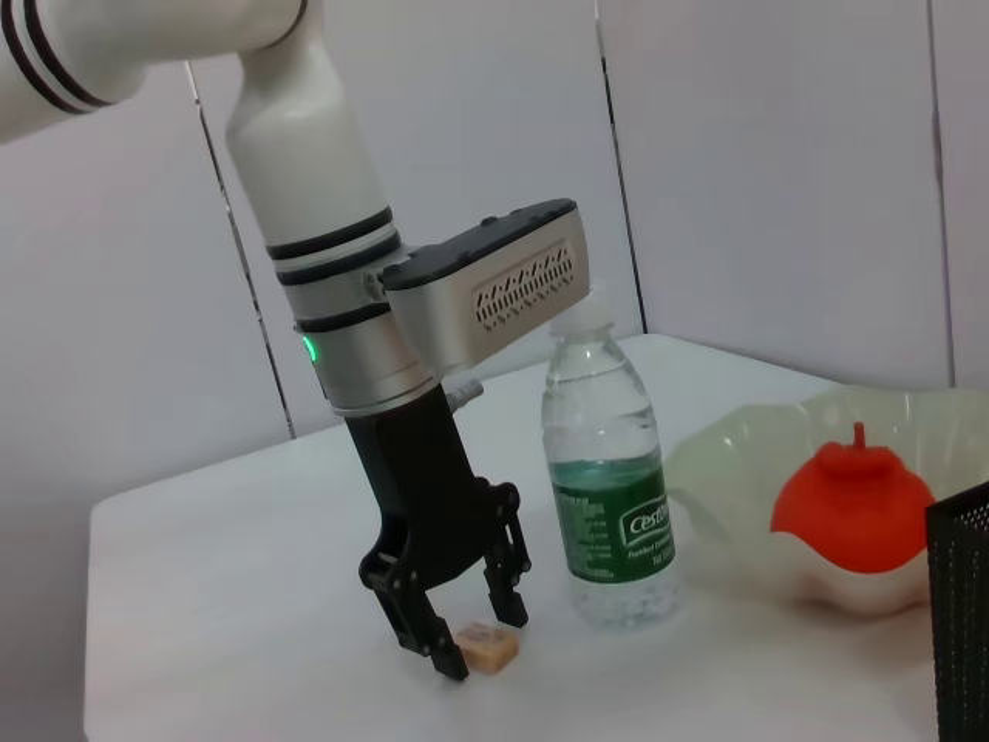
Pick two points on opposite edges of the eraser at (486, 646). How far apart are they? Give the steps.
Real size ≈ 2.6 cm
Opposite edges: (483, 672), (489, 625)
Size in the image = √((489 - 483)² + (672 - 625)²) = 47 px
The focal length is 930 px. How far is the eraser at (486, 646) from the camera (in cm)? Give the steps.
Depth = focal length × real size / size in the image = 930 × 2.6 / 47 = 51.4 cm
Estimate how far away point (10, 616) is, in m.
0.872
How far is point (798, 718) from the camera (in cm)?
40.8
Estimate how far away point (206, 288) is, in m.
0.879
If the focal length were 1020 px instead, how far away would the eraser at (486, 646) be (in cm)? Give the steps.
Depth = focal length × real size / size in the image = 1020 × 2.6 / 47 = 56.4 cm
